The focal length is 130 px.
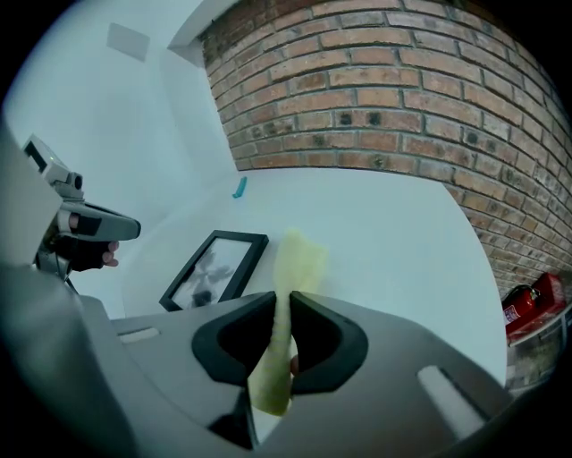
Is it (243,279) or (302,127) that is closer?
(243,279)

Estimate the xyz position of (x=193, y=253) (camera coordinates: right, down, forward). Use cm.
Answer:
(-16.8, 5.1, 21.6)

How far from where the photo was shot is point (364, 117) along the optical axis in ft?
0.876

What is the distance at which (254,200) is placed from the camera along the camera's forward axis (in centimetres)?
32.3

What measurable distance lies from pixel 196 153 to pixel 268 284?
0.583 meters

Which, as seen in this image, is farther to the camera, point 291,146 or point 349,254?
point 291,146

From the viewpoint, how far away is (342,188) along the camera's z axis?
290 millimetres

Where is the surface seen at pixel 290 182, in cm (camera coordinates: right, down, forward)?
(1.6, -12.5, 36.9)

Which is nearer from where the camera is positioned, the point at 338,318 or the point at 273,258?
the point at 338,318

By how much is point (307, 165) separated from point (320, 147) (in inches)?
3.13

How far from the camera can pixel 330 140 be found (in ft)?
1.160

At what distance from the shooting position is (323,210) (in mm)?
237

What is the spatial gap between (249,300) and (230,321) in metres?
0.033

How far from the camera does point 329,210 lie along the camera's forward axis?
0.235 m

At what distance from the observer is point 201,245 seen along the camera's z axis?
0.689 ft

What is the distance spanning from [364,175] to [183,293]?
46.1 centimetres

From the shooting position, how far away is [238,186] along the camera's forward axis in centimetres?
43.8

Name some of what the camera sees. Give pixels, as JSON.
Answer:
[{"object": "pale yellow soft cloth", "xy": [298, 255]}]
